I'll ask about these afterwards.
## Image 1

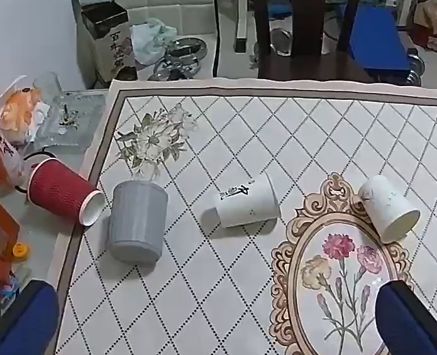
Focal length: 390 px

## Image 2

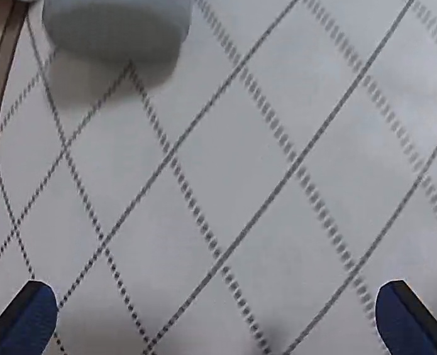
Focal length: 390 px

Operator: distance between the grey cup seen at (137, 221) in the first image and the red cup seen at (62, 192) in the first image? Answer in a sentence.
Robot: I get 0.145 meters.
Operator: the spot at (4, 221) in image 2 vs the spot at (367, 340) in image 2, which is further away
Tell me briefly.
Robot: The spot at (4, 221) in image 2, I'd say.
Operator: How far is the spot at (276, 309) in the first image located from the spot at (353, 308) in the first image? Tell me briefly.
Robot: Around 0.110 meters.
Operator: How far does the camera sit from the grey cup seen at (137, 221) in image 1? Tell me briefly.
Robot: 0.518 meters or so.
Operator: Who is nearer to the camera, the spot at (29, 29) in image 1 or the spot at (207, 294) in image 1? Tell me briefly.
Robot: Looks like the spot at (207, 294) in image 1.
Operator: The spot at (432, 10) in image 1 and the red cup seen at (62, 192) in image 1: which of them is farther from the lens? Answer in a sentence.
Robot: The spot at (432, 10) in image 1 is the farther one.
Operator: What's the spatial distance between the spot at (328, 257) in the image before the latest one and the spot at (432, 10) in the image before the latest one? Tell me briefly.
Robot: Straight line: 1.970 meters.
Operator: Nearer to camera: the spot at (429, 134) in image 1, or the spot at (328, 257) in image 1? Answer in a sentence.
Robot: The spot at (328, 257) in image 1 is nearer the lens.
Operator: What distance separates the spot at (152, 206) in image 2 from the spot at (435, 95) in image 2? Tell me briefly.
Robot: Estimated: 0.168 meters.
